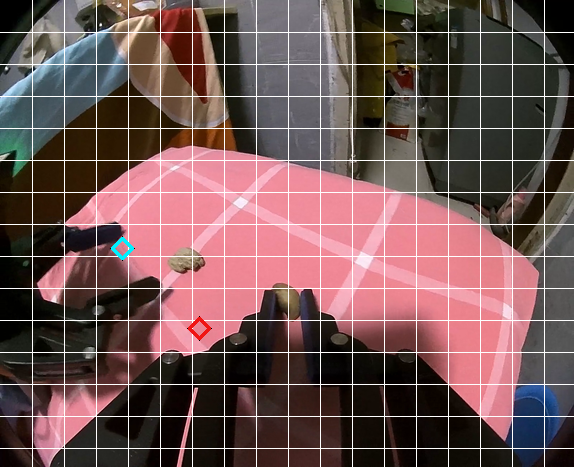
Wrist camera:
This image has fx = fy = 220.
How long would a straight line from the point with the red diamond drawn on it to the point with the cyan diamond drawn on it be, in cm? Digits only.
11.2

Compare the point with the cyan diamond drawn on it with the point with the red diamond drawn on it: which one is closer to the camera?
point with the red diamond drawn on it

